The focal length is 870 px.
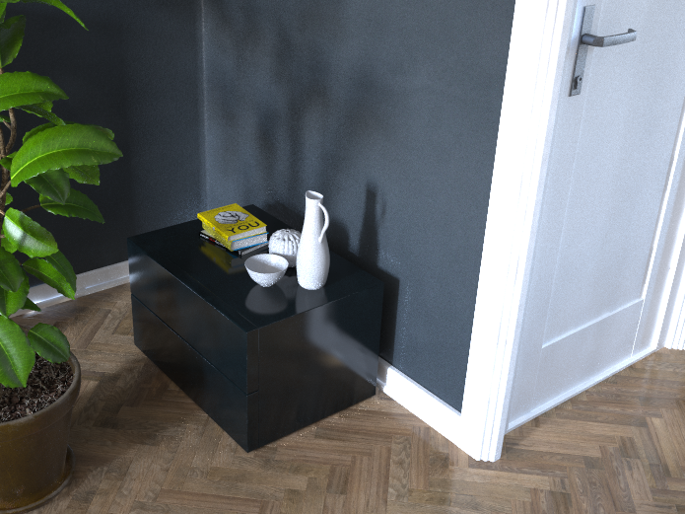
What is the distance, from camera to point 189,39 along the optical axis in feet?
9.70

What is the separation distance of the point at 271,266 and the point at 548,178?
2.57 feet

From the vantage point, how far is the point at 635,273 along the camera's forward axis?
266 cm

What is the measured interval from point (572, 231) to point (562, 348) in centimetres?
38

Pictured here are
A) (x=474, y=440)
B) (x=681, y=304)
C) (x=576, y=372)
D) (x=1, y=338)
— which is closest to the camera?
(x=1, y=338)

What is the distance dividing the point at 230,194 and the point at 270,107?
1.51 ft

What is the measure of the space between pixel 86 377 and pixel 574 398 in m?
1.47

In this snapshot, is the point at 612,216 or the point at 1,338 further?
the point at 612,216

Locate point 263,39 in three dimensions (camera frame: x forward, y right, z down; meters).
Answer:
(2.71, -0.25, -0.67)

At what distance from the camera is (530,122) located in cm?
194

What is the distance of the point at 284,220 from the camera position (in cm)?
288

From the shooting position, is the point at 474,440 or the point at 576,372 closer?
the point at 474,440

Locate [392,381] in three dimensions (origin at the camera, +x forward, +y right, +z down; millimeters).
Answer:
(2599, 149, 368)

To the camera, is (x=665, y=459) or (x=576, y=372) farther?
(x=576, y=372)

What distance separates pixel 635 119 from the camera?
2.33 m

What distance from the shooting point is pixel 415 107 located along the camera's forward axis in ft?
7.40

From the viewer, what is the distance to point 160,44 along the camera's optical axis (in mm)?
2891

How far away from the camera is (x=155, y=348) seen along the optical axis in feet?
8.69

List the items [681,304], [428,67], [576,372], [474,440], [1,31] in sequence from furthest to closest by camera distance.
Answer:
[681,304] > [576,372] > [474,440] > [428,67] > [1,31]

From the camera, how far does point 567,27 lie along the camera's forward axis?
1.85 m

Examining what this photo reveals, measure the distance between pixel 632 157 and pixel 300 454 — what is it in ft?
3.96

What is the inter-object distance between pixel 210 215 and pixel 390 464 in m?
0.90

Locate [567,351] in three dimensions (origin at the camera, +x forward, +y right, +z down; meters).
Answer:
(2.56, 0.65, 0.27)
